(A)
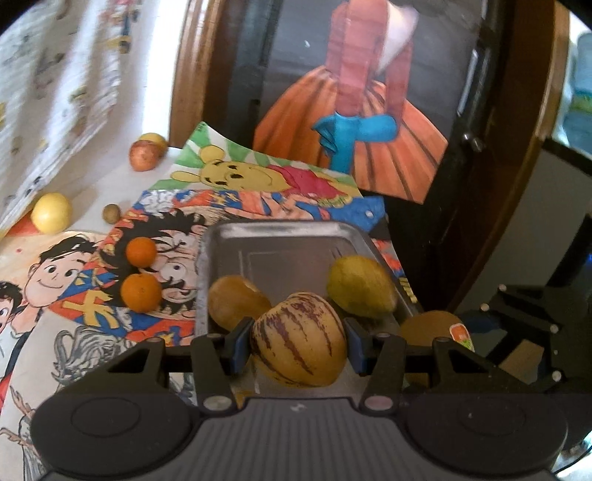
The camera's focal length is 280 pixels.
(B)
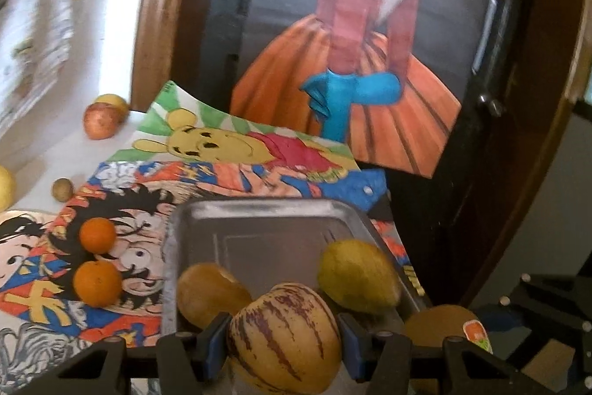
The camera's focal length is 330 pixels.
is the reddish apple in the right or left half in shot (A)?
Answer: Left.
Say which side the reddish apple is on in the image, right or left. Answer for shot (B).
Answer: Left.
